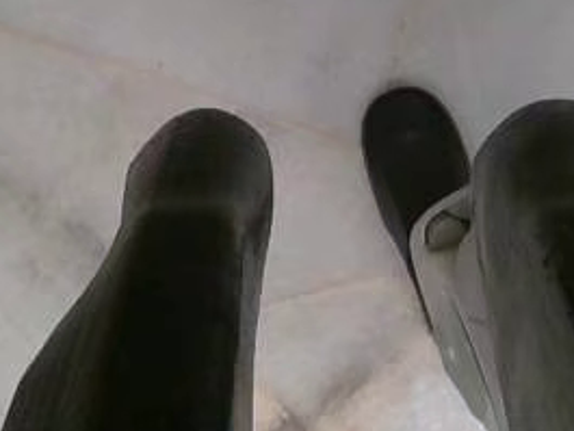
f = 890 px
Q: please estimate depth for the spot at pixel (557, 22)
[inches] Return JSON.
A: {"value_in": 23.1}
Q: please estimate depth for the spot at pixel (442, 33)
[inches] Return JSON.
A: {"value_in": 23.4}
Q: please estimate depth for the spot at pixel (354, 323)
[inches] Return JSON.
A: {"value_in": 25.2}
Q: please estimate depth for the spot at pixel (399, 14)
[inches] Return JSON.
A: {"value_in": 23.4}
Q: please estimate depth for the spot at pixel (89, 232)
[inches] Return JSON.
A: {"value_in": 25.5}
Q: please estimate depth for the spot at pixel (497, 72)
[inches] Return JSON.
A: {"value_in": 23.5}
